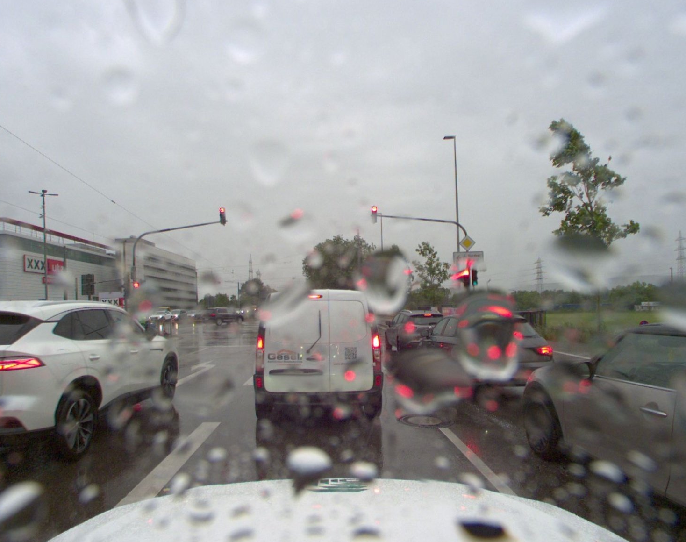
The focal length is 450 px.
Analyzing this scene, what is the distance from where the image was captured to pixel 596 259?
17.2m

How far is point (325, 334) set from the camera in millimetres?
5826

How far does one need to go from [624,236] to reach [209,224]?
709 inches

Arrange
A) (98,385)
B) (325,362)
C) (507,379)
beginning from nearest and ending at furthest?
(98,385), (325,362), (507,379)

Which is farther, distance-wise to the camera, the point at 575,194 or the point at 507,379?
the point at 575,194

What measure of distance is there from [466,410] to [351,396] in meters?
2.41

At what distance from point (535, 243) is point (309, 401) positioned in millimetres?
19699

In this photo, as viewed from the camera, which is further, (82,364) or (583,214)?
(583,214)

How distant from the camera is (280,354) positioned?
580 cm

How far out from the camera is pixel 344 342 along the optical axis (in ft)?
19.1

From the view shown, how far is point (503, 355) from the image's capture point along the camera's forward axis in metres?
7.37

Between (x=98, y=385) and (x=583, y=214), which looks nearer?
(x=98, y=385)

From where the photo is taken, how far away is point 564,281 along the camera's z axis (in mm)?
22155

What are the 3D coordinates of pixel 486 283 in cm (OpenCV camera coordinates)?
(717, 69, 2329)

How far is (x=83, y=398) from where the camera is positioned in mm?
4516

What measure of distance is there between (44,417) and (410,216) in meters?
21.3

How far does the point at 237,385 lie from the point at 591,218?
15.4 m

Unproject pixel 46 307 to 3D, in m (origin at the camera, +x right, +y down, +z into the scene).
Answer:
(-3.02, 0.37, 4.45)

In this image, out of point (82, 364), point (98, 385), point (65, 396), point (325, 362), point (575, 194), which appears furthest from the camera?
point (575, 194)

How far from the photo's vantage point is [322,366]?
5.77 m

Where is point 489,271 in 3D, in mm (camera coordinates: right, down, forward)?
(7278, 73, 23210)

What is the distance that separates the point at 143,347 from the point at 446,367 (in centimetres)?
504

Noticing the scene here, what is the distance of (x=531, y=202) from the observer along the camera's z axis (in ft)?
73.9
